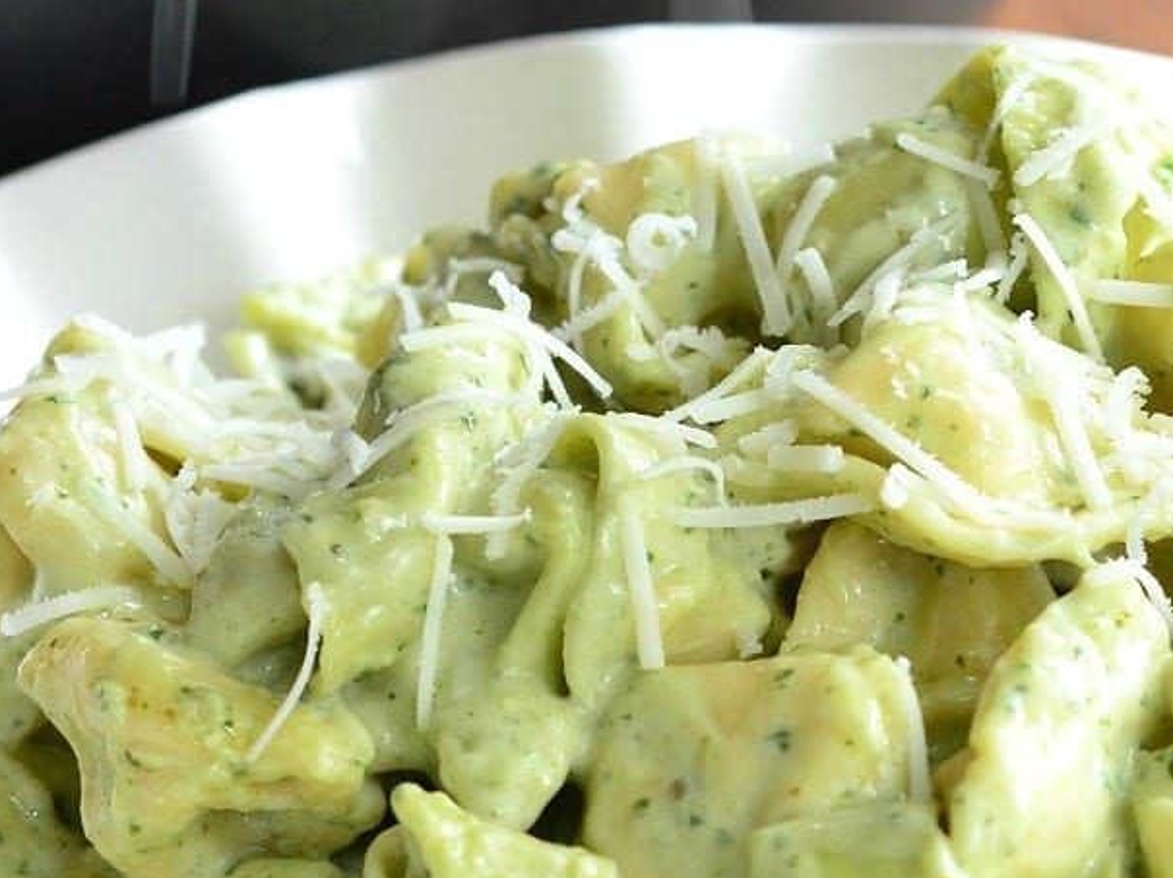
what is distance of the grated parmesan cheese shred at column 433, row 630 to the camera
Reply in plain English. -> The camera depth at the grated parmesan cheese shred at column 433, row 630 is 13.0 inches.
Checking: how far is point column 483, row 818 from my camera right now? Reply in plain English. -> Measured from the camera, point column 483, row 818 is 12.6 inches away.
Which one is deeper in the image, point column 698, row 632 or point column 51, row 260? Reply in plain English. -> For point column 51, row 260 versus point column 698, row 632, the deeper object is point column 51, row 260.
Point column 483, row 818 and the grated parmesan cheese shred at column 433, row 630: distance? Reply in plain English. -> Point column 483, row 818 and the grated parmesan cheese shred at column 433, row 630 sit about 0.7 inches from each other.
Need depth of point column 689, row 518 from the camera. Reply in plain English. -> The image puts point column 689, row 518 at a depth of 13.1 inches.
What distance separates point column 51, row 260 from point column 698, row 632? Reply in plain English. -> The actual distance between point column 51, row 260 and point column 698, row 632 is close to 4.9 inches.
